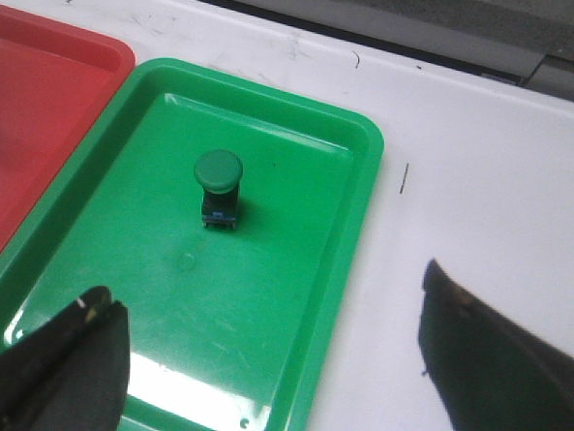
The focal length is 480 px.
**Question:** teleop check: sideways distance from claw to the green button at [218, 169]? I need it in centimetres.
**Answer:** 3.8 to the left

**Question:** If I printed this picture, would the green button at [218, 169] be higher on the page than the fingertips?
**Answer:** yes

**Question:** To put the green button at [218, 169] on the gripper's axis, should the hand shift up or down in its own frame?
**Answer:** down

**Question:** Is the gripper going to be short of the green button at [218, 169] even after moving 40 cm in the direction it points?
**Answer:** no

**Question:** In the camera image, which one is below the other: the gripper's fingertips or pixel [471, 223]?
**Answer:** the gripper's fingertips

